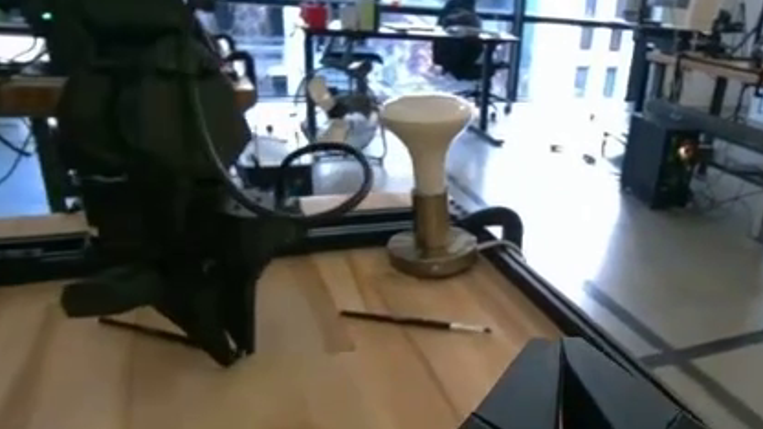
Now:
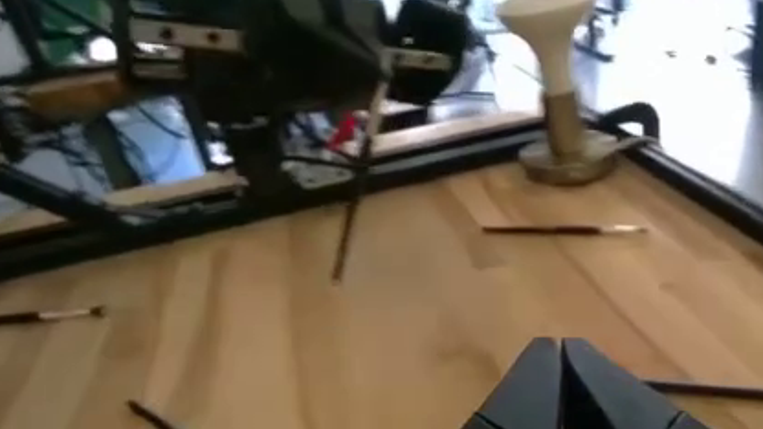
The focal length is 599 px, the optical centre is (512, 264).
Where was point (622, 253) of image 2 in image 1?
[465, 351]
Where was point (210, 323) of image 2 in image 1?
[28, 384]
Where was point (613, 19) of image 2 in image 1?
[506, 107]
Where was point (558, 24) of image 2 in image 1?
[435, 135]
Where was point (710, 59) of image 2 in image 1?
[589, 159]
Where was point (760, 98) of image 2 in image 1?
[628, 201]
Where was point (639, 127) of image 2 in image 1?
[500, 230]
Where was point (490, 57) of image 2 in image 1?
[383, 124]
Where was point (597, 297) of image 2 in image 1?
[436, 392]
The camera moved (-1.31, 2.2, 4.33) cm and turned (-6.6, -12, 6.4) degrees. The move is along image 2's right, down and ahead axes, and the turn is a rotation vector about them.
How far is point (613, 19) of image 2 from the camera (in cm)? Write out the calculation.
Match in image 1: (506, 107)
Lens distortion: small
Without the rotation = (506, 107) rotated by (6.6, 12, -6.4) degrees = (612, 22)
Disparity in y = 22 − 19 = 3 px, too small to triangulate
Depth by eye ≈ 489.5 cm
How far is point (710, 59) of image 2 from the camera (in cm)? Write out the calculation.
Match in image 1: (589, 159)
Lens distortion: small
Without the rotation = (589, 159) rotated by (6.6, 12, -6.4) degrees = (709, 63)
Disparity in y = 63 − 59 = 4 px, too small to triangulate
Depth by eye ≈ 403.5 cm
